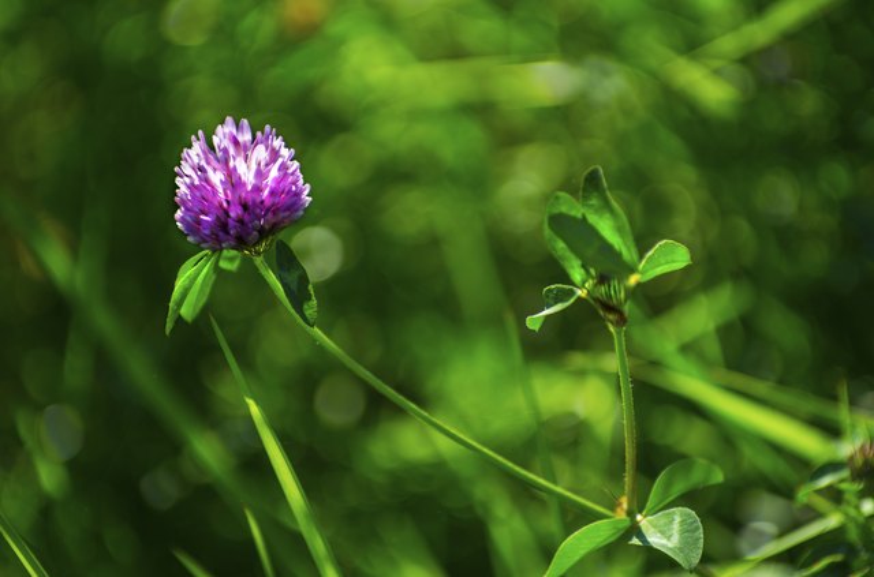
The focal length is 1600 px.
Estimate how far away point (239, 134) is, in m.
0.327
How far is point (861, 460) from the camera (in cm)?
34.4
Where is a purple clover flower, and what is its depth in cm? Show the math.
Pixel: (238, 188)
Edges: (176, 224), (294, 154)
Span in pixels = √((294 − 176)² + (224 − 154)²) = 137 px
Physical span ≈ 2.7 cm
Distance = focal length × physical span ÷ span in pixels = 1600 × 2.7 ÷ 137 = 31.5 cm
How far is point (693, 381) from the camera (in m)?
0.420
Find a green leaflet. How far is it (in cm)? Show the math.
Pixel: (295, 284)
Edges: (279, 242), (313, 325)
Span in pixels = √((313 − 279)² + (325 − 242)²) = 90 px
Physical span ≈ 1.8 cm
Distance = focal length × physical span ÷ span in pixels = 1600 × 1.8 ÷ 90 = 32.0 cm
